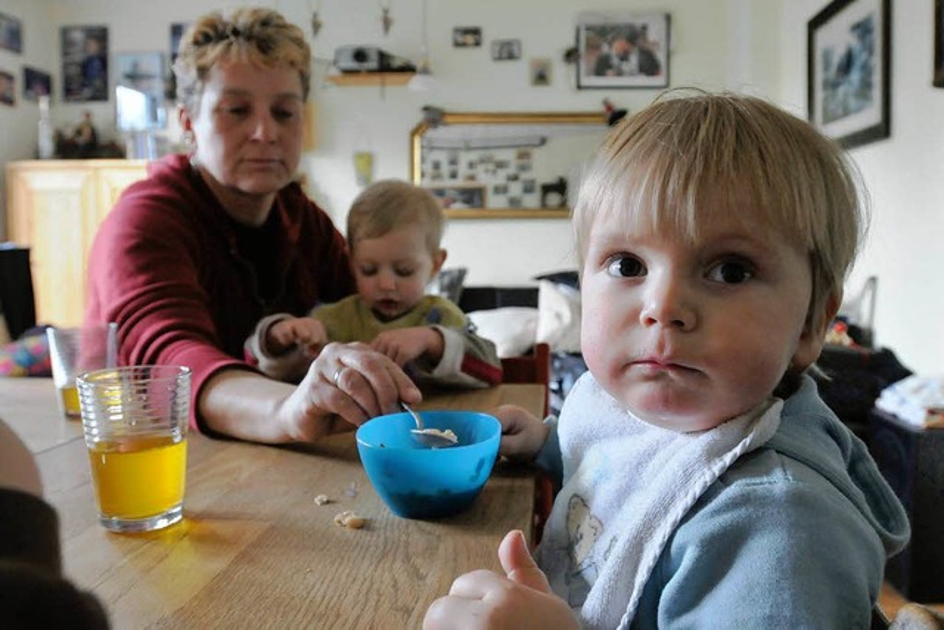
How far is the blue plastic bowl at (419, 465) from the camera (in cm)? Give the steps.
Edges: (355, 442), (500, 442)
True size ≈ 13.8 cm
Apparent size = 500 − 355 = 145 px
Focal length ≈ 780 px
Distance = focal length × true size / apparent size = 780 × 13.8 / 145 = 74.2 cm
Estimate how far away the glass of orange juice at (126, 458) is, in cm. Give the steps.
Edges: (133, 366), (133, 532)
True size ≈ 15.6 cm
Apparent size = 532 − 366 = 166 px
Distance = focal length × true size / apparent size = 780 × 15.6 / 166 = 73.3 cm
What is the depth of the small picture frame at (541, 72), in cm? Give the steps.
Edges: (540, 57), (540, 86)
True size ≈ 19.0 cm
Apparent size = 86 − 57 = 29 px
Distance = focal length × true size / apparent size = 780 × 19.0 / 29 = 511.0 cm
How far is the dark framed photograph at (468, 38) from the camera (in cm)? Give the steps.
Edges: (451, 37), (482, 37)
True size ≈ 20.6 cm
Apparent size = 482 − 451 = 31 px
Distance = focal length × true size / apparent size = 780 × 20.6 / 31 = 518.3 cm
